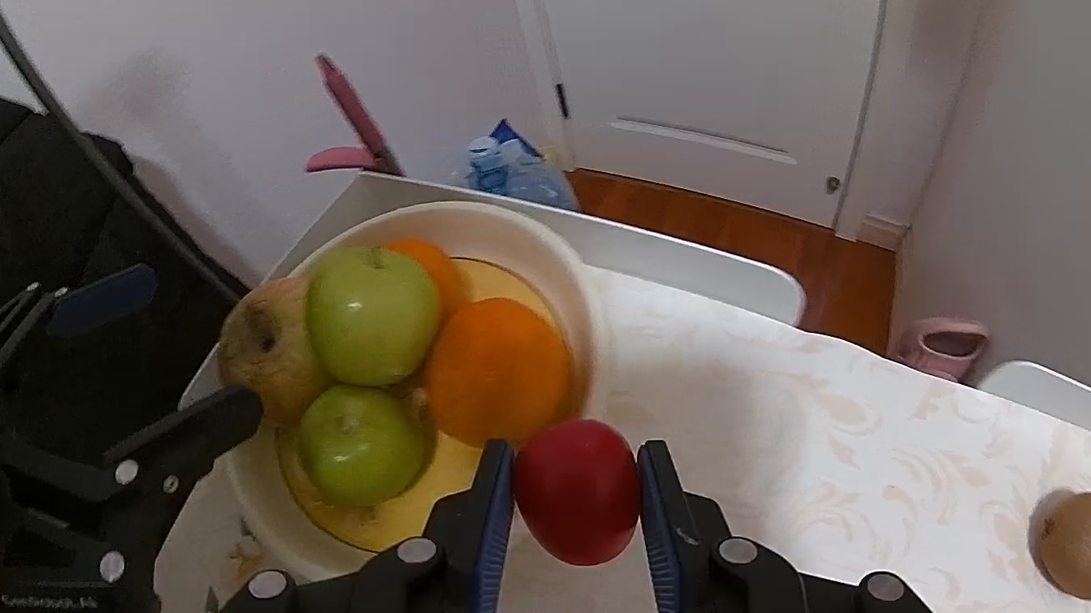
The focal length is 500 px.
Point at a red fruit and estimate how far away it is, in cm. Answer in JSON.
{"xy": [577, 485], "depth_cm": 10.7}
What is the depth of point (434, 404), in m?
0.187
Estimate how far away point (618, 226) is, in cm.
22.7
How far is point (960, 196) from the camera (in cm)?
66.5
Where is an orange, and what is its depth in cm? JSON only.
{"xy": [500, 364], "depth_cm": 17.9}
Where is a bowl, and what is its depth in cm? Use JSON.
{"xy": [509, 240], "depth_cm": 25.1}
